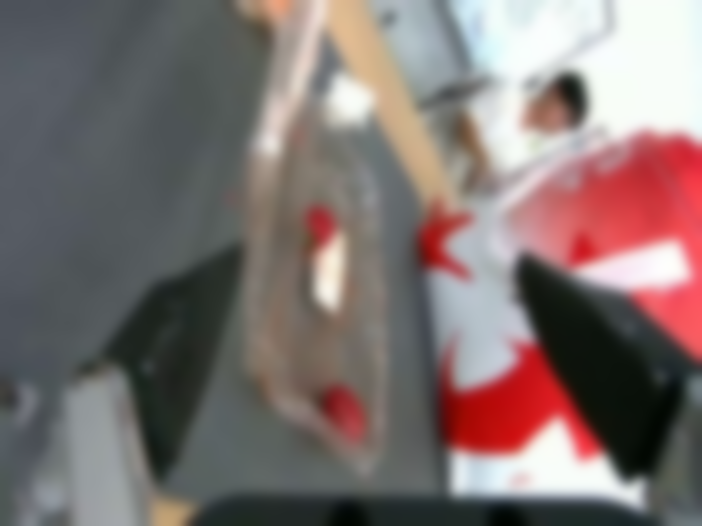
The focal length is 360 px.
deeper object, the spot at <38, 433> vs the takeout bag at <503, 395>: the takeout bag at <503, 395>
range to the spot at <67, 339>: 125 mm
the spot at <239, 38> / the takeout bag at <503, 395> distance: 327 mm
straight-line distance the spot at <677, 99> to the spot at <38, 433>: 3447 mm
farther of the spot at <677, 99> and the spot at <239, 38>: the spot at <677, 99>
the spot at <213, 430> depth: 164 mm
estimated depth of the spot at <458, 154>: 1999 mm
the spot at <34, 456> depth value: 65 mm
